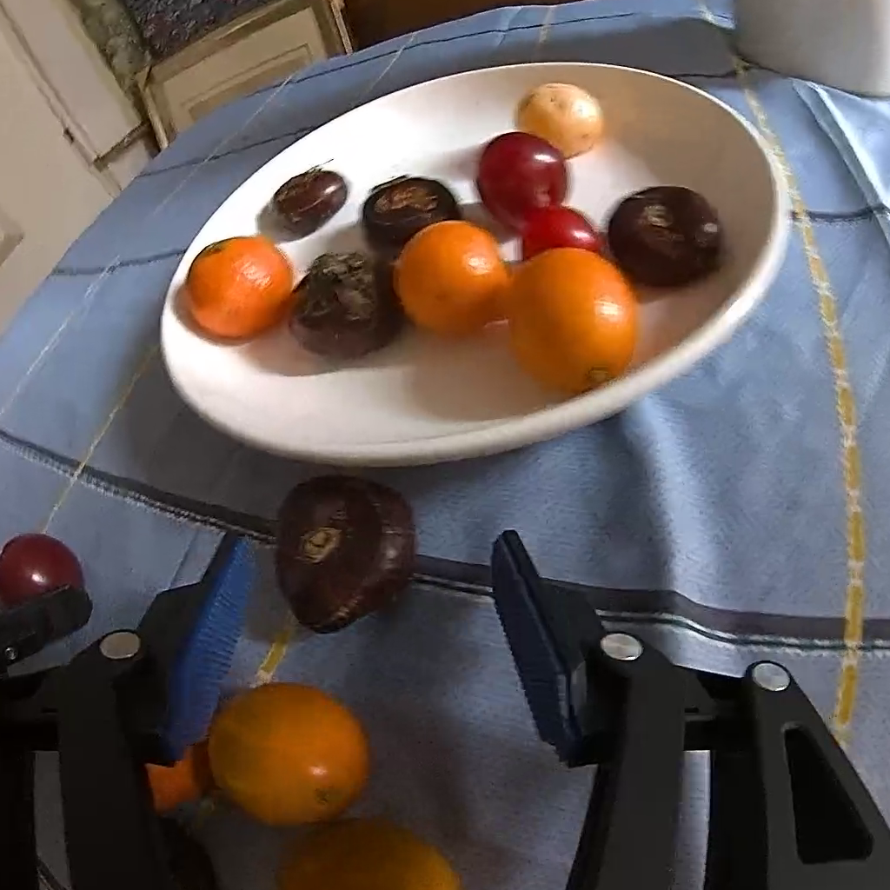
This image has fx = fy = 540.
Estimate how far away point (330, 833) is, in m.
0.08
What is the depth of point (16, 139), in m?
1.01
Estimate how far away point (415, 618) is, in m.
0.14
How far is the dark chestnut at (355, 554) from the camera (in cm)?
13.9
